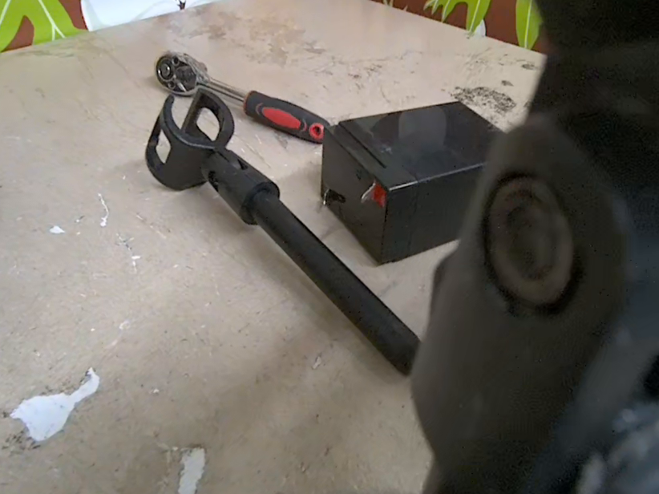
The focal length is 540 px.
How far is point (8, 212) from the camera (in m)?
0.287
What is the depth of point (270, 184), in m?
0.275
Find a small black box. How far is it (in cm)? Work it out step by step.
Pixel: (403, 161)
Edge pixels: (400, 111), (425, 250)
Apparent span = √((425 - 400)² + (250 - 111)²) = 141 px
Physical span ≈ 7.9 cm
Depth = focal length · physical span / apparent span = 540 · 7.9 / 141 = 30.3 cm
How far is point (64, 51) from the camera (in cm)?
45.4
